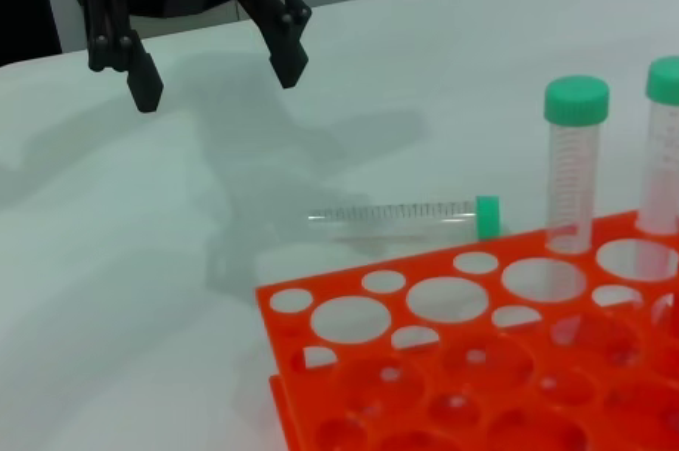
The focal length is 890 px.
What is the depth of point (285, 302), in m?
0.348
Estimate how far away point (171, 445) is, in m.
0.373
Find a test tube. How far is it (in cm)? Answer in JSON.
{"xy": [574, 99], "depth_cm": 30.1}
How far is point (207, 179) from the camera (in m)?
0.567
